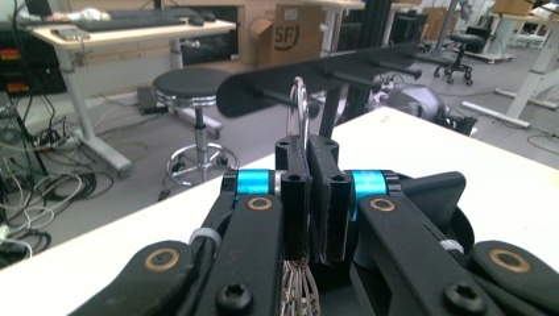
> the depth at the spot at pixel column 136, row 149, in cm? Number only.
158.1
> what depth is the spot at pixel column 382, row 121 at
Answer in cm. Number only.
58.8
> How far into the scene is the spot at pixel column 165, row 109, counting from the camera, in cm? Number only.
196.7
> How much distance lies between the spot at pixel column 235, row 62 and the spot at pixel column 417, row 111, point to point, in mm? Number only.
1639
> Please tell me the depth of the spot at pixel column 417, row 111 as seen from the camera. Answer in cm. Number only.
178.2
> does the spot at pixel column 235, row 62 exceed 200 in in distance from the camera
No.
